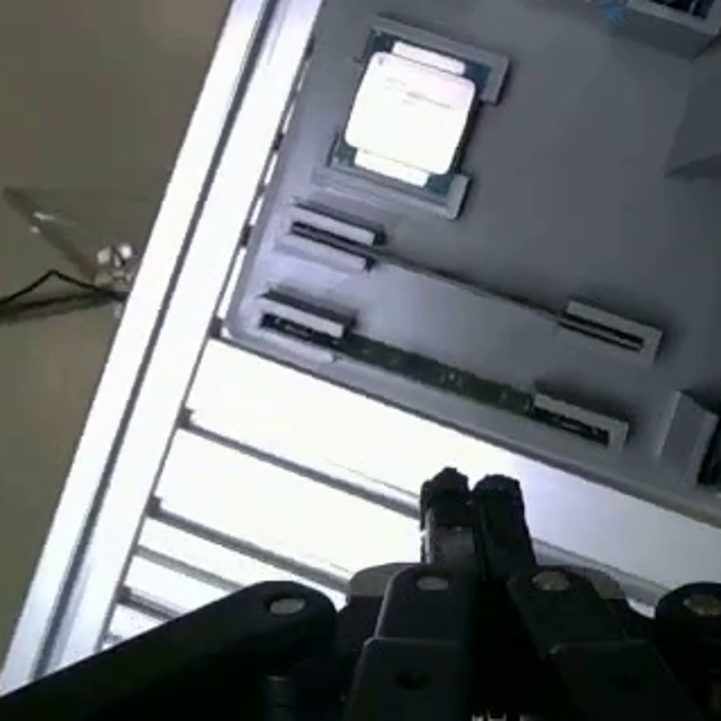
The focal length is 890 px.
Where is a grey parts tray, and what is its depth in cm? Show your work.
Pixel: (550, 299)
Edge pixels: (477, 432), (616, 16)
Apparent size = sqrt((616 - 477)^2 + (432 - 16)^2) = 439 px
Physical size: about 16.6 cm
Distance = focal length * physical size / apparent size = 890 * 16.6 / 439 = 33.7 cm
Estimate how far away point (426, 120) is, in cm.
33.0
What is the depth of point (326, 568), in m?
0.361
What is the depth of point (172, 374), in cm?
36.3
